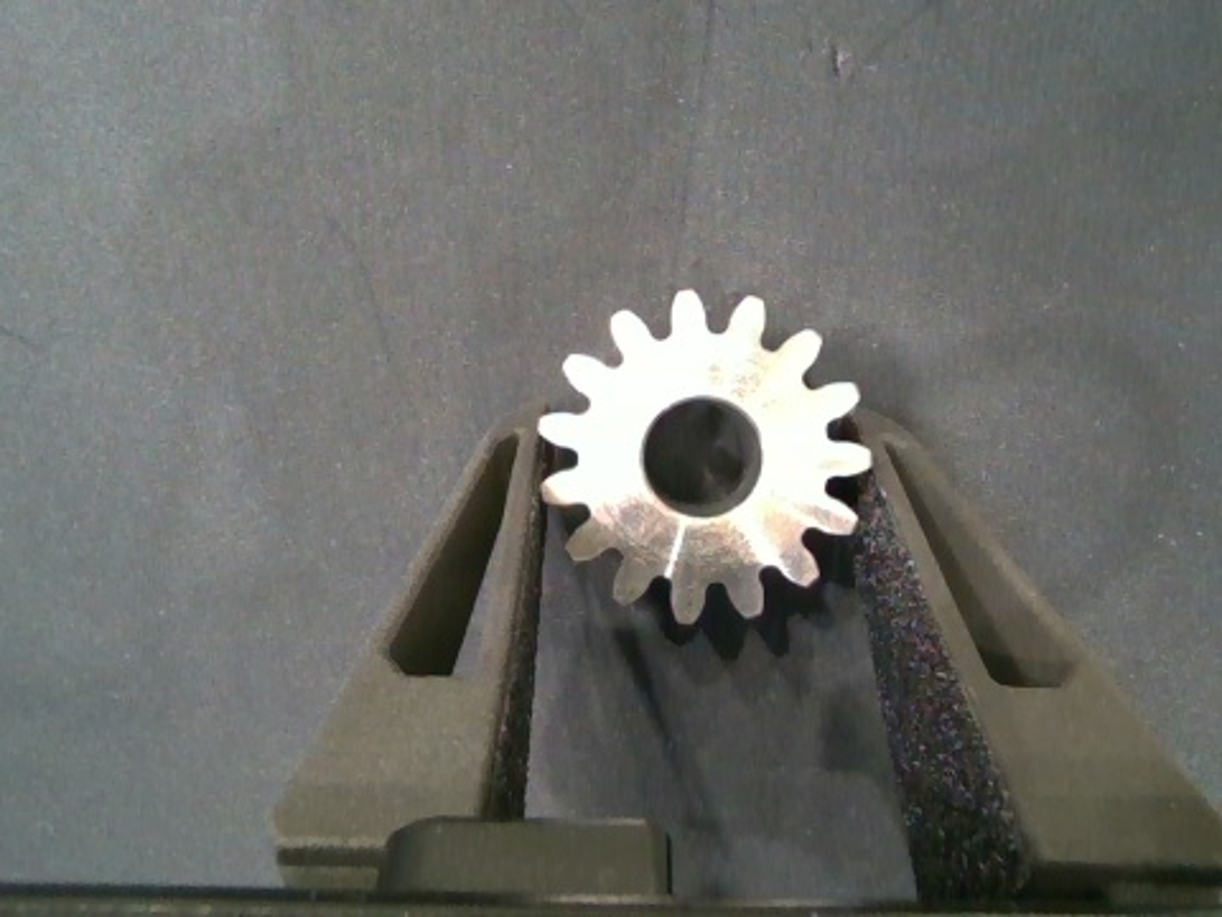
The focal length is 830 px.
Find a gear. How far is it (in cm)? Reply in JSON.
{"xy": [711, 457], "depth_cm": 12.3}
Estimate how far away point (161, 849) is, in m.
0.14
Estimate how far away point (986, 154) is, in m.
0.13
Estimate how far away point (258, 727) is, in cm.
13.6
